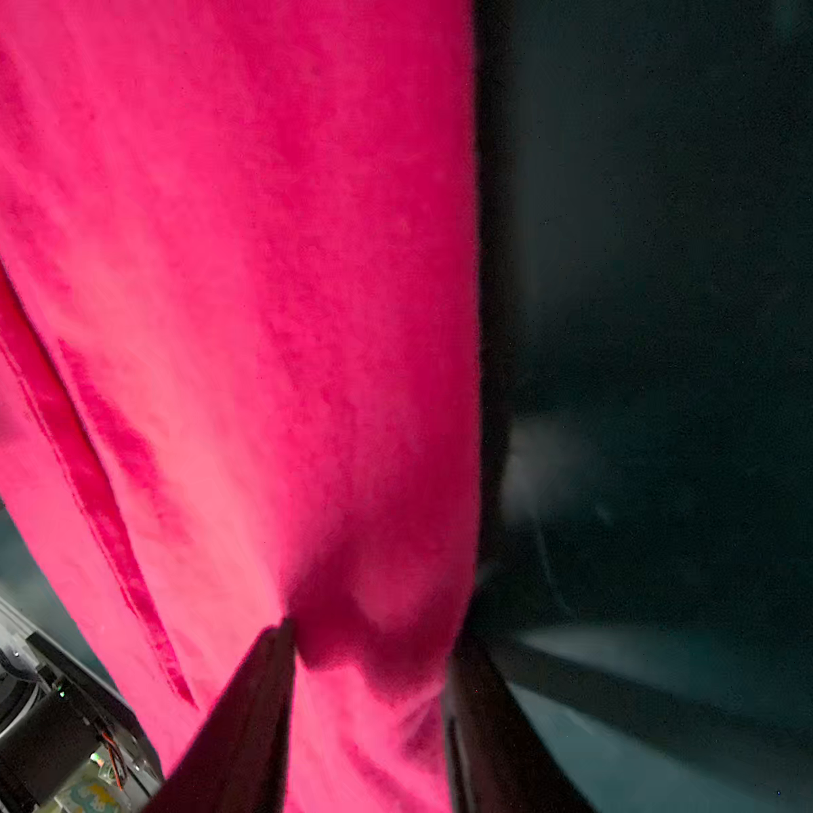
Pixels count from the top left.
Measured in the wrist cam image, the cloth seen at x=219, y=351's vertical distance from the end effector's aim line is 6 cm up.
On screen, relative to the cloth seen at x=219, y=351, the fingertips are lower.
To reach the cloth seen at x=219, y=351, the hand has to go left.
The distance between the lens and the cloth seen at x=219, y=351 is 8 cm.
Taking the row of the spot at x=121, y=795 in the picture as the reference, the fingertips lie above it.
